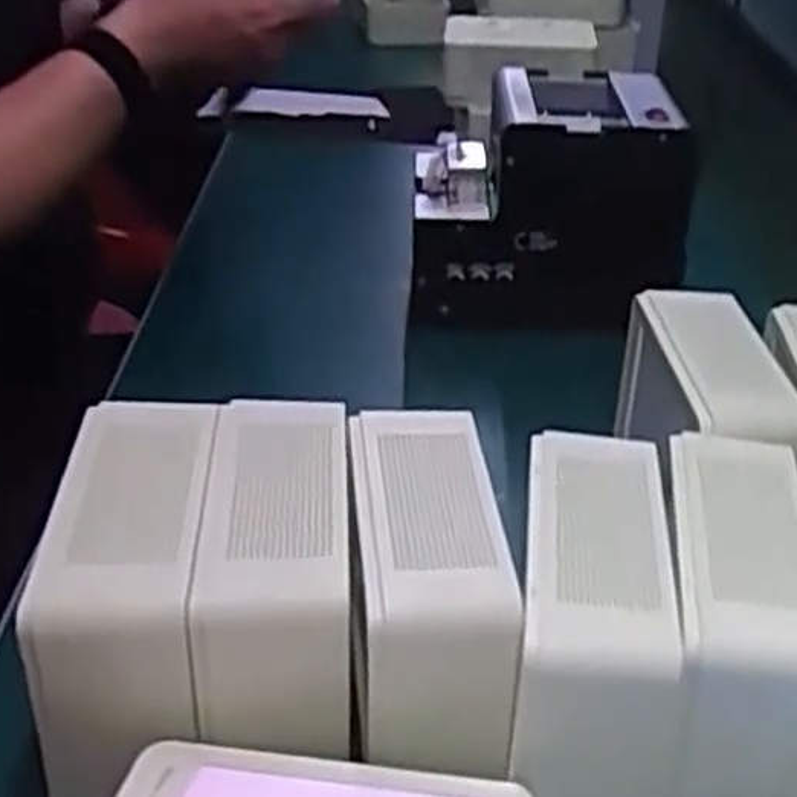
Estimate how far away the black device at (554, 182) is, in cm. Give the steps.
Opposite edges: (415, 195), (694, 193)
Physical size ≈ 20.5 cm
Size in the image = √((694 - 415)² + (195 - 193)²) = 279 px
Focal length ≈ 1120 px
Distance from the camera = focal length × physical size / size in the image = 1120 × 20.5 / 279 = 82.3 cm
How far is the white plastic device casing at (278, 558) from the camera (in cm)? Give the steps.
Opposite edges: (269, 402), (269, 750)
Physical size ≈ 13.7 cm
Size in the image = 750 - 402 = 348 px
Distance from the camera = focal length × physical size / size in the image = 1120 × 13.7 / 348 = 44.1 cm
